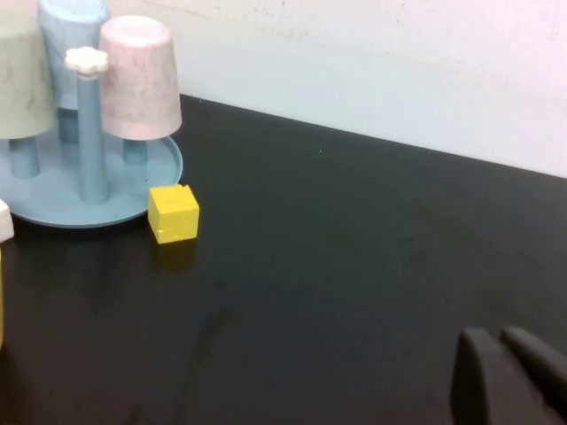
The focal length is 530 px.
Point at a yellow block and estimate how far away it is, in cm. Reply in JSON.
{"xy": [174, 212], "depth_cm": 41.9}
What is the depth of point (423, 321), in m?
0.42
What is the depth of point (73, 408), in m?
0.32
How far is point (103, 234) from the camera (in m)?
0.42
